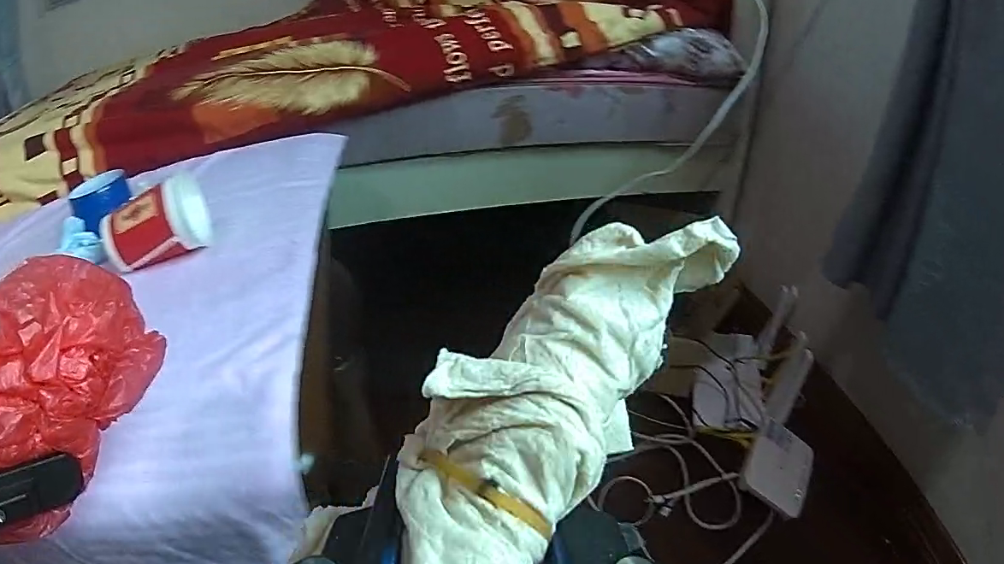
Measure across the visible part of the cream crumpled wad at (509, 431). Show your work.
Physical size ≈ 3.6 cm
Edges: (428, 376), (594, 488)
Size in pixels = sqrt((594 - 428)^2 + (488 - 376)^2) = 200 px
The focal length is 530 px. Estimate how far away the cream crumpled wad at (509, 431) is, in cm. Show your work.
Distance = focal length * physical size / size in pixels = 530 * 3.6 / 200 = 9.5 cm
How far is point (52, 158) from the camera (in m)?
0.557
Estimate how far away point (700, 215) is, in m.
0.931
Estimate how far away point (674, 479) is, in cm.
69.9
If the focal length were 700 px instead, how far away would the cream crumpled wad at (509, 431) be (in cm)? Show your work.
Distance = focal length * physical size / size in pixels = 700 * 3.6 / 200 = 12.6 cm
